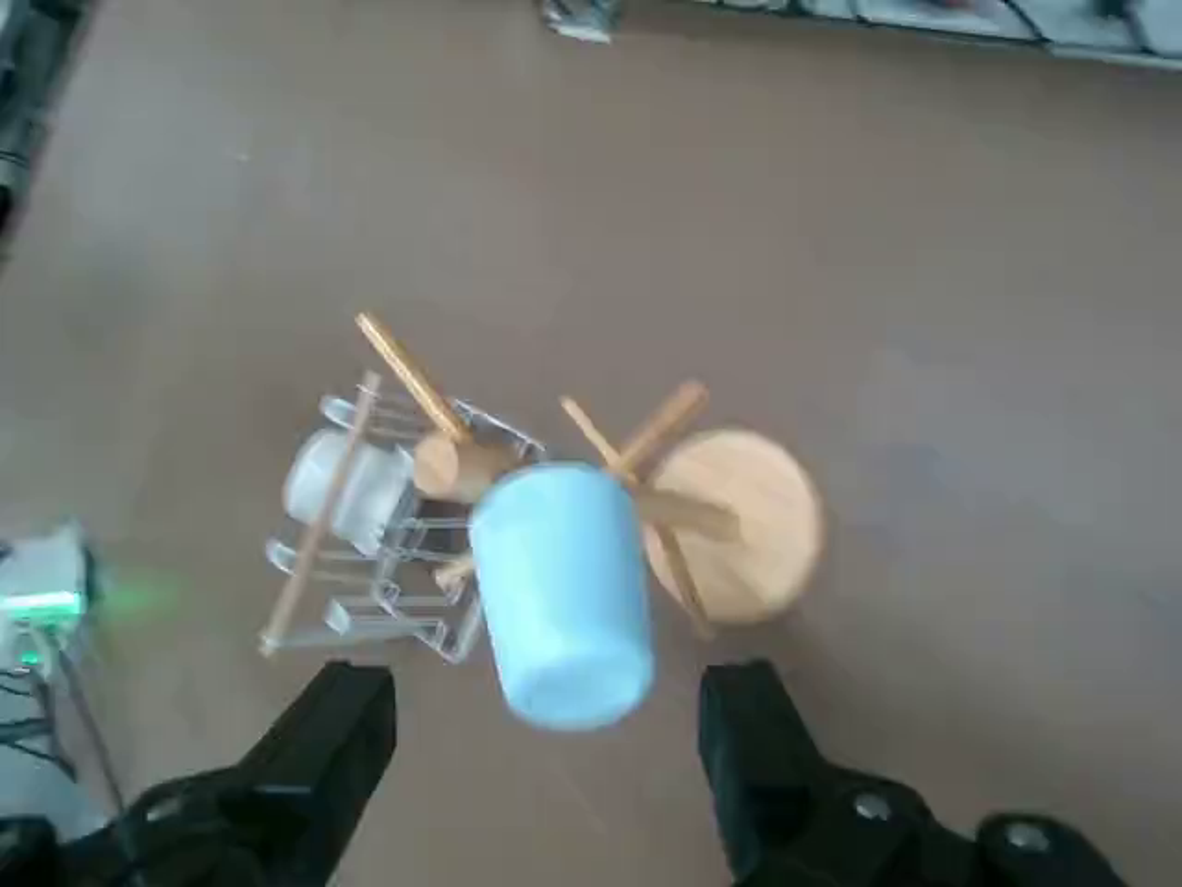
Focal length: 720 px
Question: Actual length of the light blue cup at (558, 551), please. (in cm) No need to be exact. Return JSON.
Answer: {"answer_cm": 10}

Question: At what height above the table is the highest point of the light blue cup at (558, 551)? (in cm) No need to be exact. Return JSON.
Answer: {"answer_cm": 34}

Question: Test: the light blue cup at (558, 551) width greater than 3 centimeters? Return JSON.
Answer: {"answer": true}

